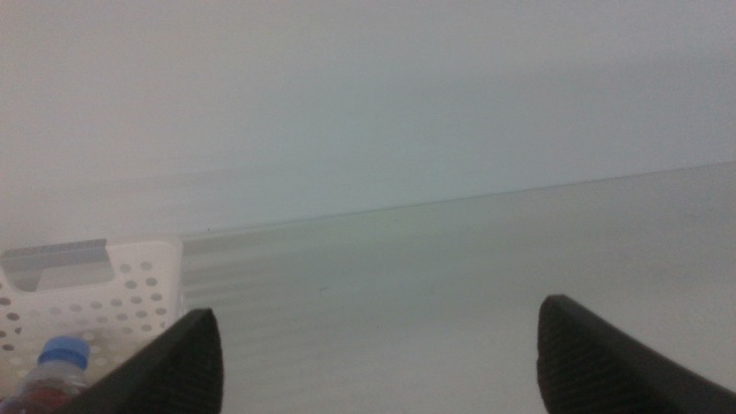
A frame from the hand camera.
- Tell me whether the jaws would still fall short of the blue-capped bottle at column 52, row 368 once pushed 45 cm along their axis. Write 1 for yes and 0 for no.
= 0
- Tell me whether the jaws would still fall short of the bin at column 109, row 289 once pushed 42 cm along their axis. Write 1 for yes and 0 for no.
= 0
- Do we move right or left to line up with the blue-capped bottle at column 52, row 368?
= left
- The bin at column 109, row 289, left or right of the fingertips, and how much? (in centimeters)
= 20 to the left
